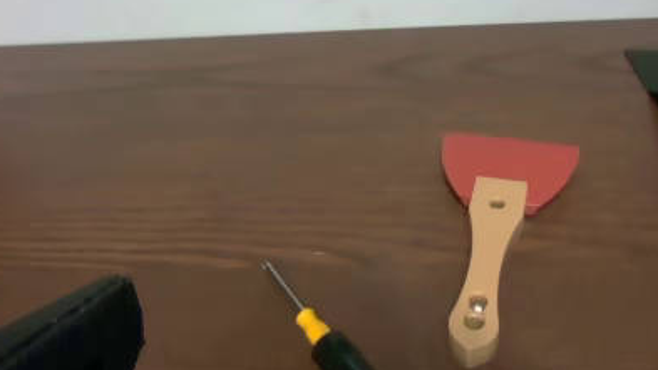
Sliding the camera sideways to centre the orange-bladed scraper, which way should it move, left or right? right
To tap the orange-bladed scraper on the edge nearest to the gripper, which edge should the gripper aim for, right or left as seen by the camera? left
